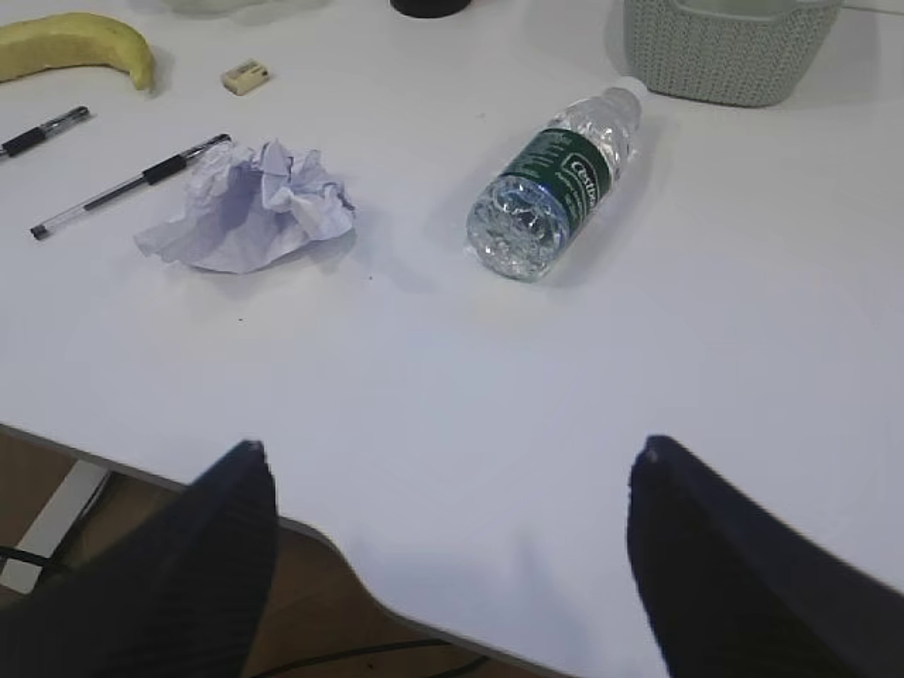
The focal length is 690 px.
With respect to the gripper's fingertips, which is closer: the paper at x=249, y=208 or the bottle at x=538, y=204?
The bottle
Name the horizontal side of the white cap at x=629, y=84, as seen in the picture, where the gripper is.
Left
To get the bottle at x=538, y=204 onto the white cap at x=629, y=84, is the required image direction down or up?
Up
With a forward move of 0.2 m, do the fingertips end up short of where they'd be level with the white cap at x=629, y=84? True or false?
True
